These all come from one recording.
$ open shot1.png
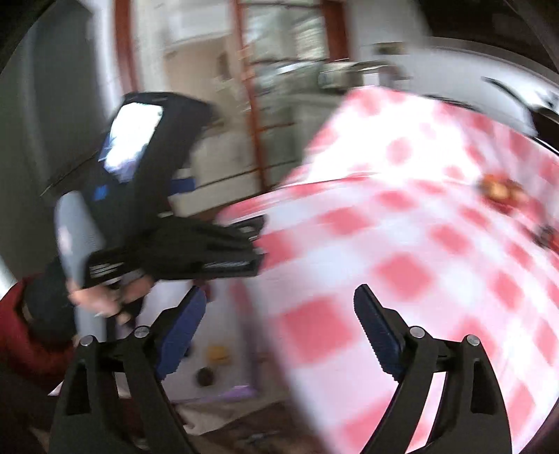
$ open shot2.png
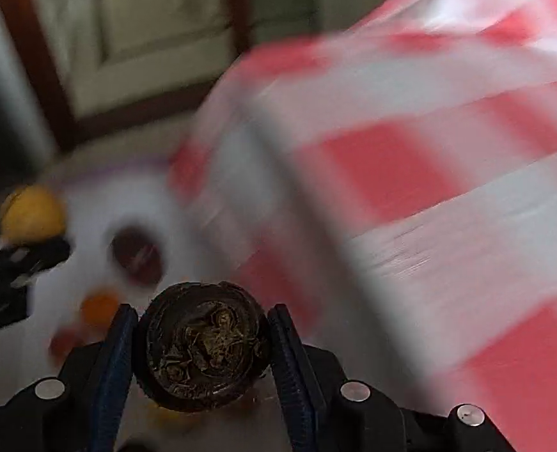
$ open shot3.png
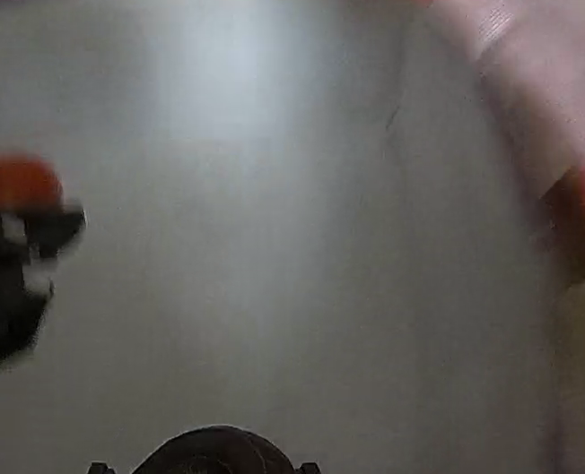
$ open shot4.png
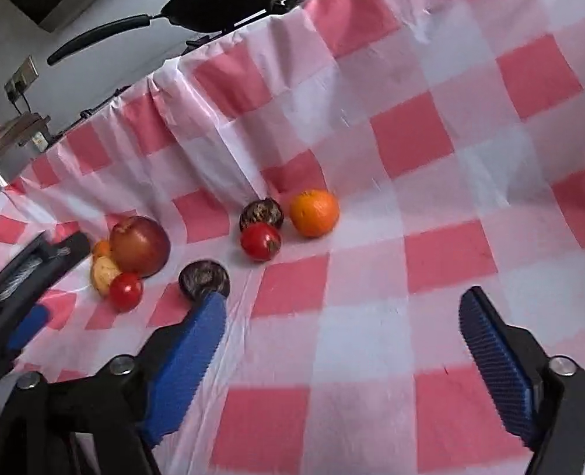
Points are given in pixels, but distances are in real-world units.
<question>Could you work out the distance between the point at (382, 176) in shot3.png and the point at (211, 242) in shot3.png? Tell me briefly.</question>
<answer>approx 9.4cm</answer>
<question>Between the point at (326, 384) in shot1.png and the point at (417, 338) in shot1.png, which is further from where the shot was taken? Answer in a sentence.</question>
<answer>The point at (326, 384) in shot1.png is the more distant one.</answer>
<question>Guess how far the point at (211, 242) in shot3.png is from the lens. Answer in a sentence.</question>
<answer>It's 26.1cm away.</answer>
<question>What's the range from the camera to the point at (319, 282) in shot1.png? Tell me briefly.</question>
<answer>Maybe 22.7cm.</answer>
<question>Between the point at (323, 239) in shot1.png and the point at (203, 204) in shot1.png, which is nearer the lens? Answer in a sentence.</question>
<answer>The closer one is the point at (323, 239) in shot1.png.</answer>
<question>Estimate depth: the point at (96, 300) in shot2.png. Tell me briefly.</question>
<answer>Looks like 33.4cm.</answer>
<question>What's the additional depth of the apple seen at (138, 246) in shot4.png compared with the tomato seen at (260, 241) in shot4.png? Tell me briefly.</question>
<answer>4.9cm more distance.</answer>
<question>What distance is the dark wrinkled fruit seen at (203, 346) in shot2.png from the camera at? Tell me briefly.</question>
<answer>10.6cm, roughly.</answer>
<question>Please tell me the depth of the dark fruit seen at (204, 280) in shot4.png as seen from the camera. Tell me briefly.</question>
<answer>Maybe 27.6cm.</answer>
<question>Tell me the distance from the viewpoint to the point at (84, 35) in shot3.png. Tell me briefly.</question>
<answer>Close to 24.3cm.</answer>
